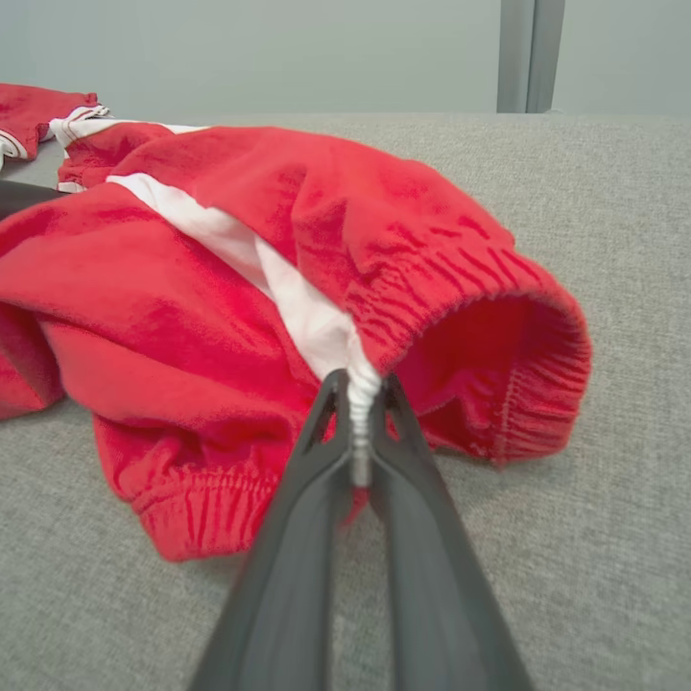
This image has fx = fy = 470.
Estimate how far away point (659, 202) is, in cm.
19.8
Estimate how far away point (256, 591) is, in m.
0.06
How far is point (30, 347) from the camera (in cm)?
15.7
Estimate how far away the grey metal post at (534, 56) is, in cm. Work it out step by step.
Real size ~ 6.6 cm
Endpoints: (499, 55), (557, 57)
Size in pixels = sqrt((557 - 499)**2 + (57 - 55)**2) = 58 px
Depth = focal length * real size / size in pixels = 470 * 6.6 / 58 = 53.5 cm
